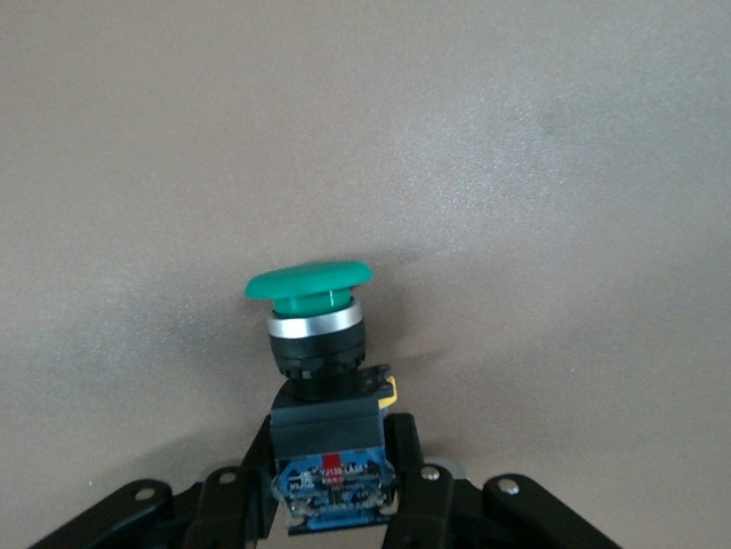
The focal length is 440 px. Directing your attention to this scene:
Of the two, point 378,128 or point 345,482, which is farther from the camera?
point 378,128

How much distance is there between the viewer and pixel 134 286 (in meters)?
0.157

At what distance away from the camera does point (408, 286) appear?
0.153m

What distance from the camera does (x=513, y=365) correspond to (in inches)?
6.03

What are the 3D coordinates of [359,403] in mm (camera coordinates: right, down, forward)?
(-3, 37, 128)

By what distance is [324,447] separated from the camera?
127 mm

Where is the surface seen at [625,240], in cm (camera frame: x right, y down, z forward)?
(8.7, -1.2, 14.9)

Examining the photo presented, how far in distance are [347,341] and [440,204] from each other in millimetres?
57

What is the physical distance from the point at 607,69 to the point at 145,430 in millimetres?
204

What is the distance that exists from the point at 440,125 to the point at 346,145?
0.032 metres

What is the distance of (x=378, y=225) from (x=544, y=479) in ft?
0.351

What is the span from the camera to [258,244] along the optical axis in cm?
15.4

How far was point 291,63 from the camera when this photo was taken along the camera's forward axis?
15.0cm

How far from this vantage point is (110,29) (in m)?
0.151

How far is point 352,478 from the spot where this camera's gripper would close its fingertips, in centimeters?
3.6

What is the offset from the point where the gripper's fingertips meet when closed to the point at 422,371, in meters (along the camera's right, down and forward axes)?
(0.030, -0.027, -0.009)

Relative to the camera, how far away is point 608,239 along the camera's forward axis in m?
0.149

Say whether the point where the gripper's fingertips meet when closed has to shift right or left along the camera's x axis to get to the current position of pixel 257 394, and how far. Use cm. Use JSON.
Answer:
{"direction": "left", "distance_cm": 2.9}

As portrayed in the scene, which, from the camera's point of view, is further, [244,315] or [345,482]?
[244,315]

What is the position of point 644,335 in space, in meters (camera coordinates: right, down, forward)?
(0.095, 0.020, 0.151)

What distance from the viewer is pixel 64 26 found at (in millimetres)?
152

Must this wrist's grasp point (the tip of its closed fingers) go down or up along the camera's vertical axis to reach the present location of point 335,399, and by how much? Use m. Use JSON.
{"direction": "up", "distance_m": 0.024}

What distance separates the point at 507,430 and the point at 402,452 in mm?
46

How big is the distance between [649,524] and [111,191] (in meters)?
0.224
